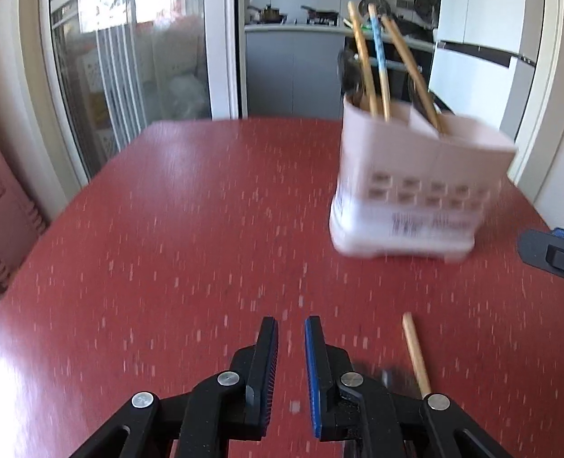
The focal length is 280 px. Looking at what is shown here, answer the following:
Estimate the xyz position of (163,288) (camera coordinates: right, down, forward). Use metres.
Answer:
(-0.105, 0.051, 0.229)

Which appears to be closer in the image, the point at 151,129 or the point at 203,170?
the point at 203,170

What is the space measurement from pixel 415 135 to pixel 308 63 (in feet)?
6.136

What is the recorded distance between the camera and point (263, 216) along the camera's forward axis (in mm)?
302

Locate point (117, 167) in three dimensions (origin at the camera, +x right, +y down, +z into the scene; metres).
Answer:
(-0.288, -0.112, 0.422)

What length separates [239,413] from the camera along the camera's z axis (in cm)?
6.7

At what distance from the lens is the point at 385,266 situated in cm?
24.6

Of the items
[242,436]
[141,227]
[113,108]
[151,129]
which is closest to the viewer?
[242,436]

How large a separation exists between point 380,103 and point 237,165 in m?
0.230

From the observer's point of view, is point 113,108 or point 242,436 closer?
point 242,436

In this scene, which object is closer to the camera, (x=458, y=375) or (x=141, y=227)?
(x=458, y=375)

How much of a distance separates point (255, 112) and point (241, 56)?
5.236 feet

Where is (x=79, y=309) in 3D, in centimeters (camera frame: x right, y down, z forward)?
(-19.5, 7.1, 20.8)

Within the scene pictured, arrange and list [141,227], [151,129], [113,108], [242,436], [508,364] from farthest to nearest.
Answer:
[113,108] > [151,129] > [141,227] > [508,364] > [242,436]

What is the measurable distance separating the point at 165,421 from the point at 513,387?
246 millimetres

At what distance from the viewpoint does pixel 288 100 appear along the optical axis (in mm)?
1918

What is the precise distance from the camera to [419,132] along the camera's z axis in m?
0.170

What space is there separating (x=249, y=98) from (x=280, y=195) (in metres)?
1.915

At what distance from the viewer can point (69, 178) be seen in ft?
2.808

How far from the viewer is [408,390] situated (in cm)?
15.4

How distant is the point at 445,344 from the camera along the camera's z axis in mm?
181

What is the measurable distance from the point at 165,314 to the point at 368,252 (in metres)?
0.189

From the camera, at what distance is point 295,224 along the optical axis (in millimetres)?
292
